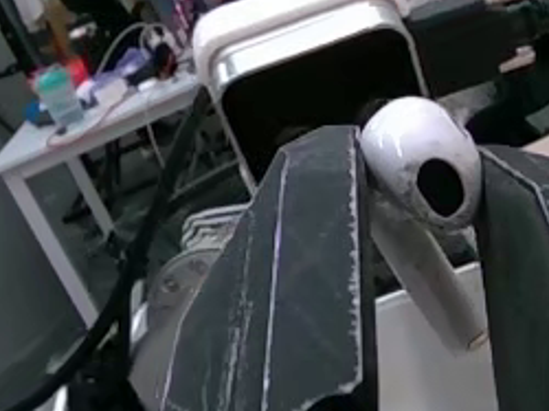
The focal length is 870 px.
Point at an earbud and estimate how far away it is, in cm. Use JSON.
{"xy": [420, 159], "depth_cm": 9.3}
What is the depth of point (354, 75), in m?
0.18
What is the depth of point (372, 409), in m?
0.06
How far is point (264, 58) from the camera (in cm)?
17.8
